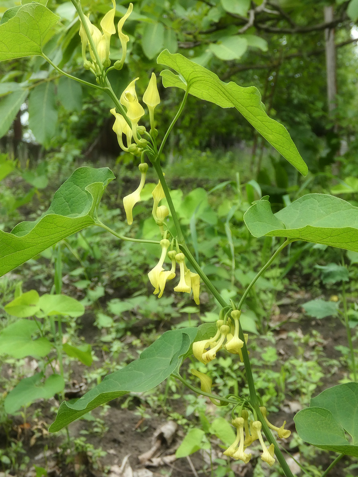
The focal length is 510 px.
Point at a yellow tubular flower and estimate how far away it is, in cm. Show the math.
Location: (123, 37)
Edge pixels: (119, 69), (130, 3)
Span in the image = √((130 - 119)² + (69 - 3)²) = 67 px
True span ≈ 3.0 cm
Distance = focal length · true span / span in the image = 510 · 3.0 / 67 = 22.8 cm
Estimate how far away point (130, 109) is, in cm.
22.6
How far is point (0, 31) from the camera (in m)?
0.224
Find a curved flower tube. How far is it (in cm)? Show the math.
Location: (134, 194)
Edge pixels: (127, 222), (145, 163)
Span in the image = √((145 - 127)² + (222 - 163)²) = 62 px
True span ≈ 2.8 cm
Distance = focal length · true span / span in the image = 510 · 2.8 / 62 = 23.0 cm
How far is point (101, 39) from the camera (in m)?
0.237
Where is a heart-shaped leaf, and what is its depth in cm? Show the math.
Location: (230, 99)
Edge pixels: (160, 54), (307, 170)
Span in the image = √((307 - 160)² + (170 - 54)²) = 187 px
True span ≈ 8.2 cm
Distance = focal length · true span / span in the image = 510 · 8.2 / 187 = 22.4 cm
